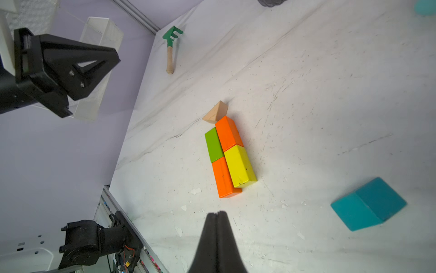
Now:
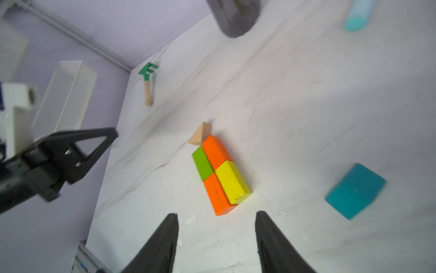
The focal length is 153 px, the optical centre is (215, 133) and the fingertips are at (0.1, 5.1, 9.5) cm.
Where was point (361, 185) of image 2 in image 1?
[374, 201]
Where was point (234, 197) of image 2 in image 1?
[238, 181]
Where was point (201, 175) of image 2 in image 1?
[210, 155]
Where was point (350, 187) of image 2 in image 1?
[360, 200]
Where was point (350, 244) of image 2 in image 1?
[345, 253]
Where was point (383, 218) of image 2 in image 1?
[389, 238]
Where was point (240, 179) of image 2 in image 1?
[247, 166]
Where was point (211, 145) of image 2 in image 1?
[224, 127]
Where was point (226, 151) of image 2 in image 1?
[239, 135]
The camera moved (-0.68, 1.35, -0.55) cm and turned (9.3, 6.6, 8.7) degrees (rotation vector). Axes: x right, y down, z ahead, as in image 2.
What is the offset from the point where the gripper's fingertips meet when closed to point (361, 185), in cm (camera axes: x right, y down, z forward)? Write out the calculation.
In image 1: (374, 201)
Lens distortion: small
Without the rotation = (374, 201) rotated by (-9.3, -6.6, -8.7) degrees = (360, 200)
Parallax in y = 200 - 185 = 15 px
Pixels from centre = 200 - 133 = 67 px
Depth = (focal length * move down - pixels from centre * move ahead) / parallax = (153 * 1.35 - 67 * (-0.55)) / 15 = (206.55 - (-36.85)) / 15 = 243.4 / 15 = 16.2 cm
Right of the camera: about 15.5 cm
Down from the camera: about 5.2 cm
Offset = (right, down, depth) - fingertips = (15.5, 5.2, 16.2) - (0.1, 5.1, 9.5) = (15.4, 0.1, 6.7) cm
If I closed now, would that point be between the fingertips? no
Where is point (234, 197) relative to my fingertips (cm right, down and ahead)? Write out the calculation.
In image 1: (238, 181)
Lens distortion: small
Without the rotation = (238, 181) rotated by (-9.3, -6.6, -8.7) degrees = (230, 206)
Parallax in y = 206 - 197 = 9 px, too small to triangulate
Depth: about 23.7 cm
Right of the camera: about 2.9 cm
Down from the camera: about 9.2 cm
Offset = (right, down, depth) - fingertips = (2.9, 9.2, 23.7) - (0.1, 5.1, 9.5) = (2.8, 4.1, 14.2) cm
If I closed now, would that point be between the fingertips? no
